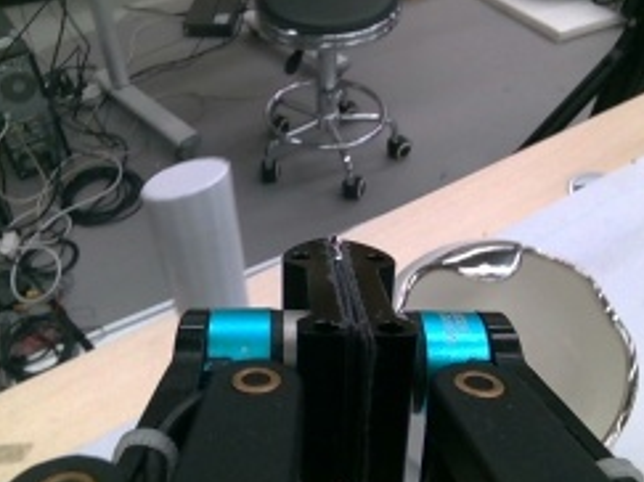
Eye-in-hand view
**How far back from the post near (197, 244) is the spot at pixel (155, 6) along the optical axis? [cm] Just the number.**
221.0

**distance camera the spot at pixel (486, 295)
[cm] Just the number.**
34.4

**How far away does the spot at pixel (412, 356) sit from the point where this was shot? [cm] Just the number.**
8.2

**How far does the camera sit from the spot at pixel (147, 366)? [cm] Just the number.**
40.9

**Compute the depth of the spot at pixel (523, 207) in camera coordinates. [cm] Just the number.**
52.6

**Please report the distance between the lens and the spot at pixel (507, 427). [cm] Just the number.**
6.5

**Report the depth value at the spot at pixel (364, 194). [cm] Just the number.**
153.1

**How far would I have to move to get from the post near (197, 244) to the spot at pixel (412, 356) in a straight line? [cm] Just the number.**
6.3

